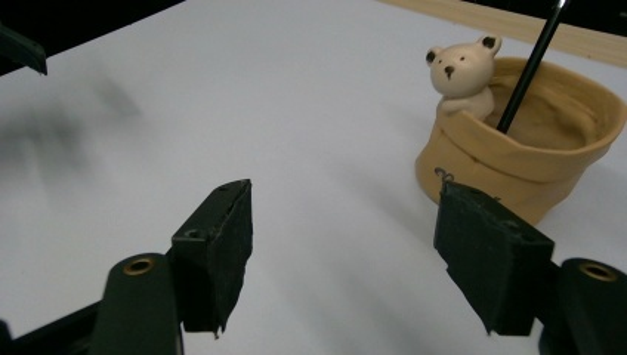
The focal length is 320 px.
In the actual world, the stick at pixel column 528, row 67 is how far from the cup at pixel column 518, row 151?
59 mm

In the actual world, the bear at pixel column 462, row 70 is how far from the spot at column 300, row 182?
134 mm

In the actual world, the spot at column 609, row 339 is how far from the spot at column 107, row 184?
318 mm

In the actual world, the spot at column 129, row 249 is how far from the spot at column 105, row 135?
156 mm

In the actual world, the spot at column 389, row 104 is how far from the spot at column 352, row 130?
45 mm

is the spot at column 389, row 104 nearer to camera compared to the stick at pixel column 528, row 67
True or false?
false

